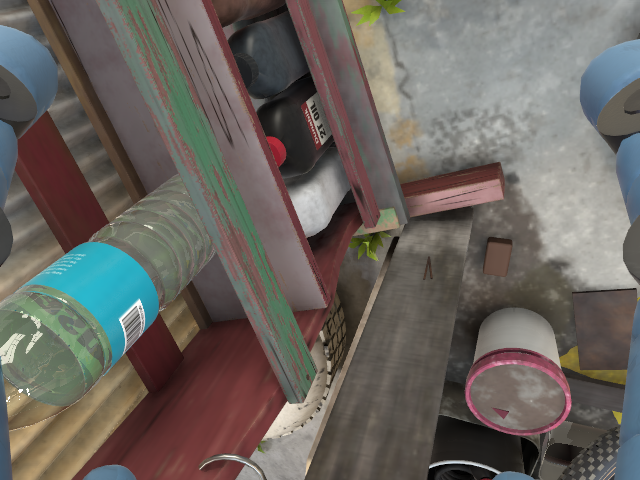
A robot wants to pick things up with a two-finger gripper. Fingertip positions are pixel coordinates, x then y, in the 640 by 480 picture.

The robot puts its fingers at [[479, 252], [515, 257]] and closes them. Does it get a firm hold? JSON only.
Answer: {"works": true}

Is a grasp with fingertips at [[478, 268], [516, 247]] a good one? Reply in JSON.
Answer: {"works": false, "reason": "blocked"}

